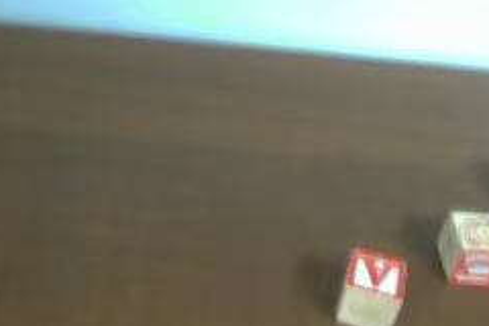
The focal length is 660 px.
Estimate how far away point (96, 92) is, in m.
0.53
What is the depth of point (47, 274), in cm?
38.1
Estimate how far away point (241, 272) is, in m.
0.39
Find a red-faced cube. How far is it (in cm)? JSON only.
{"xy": [475, 253], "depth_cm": 38.0}
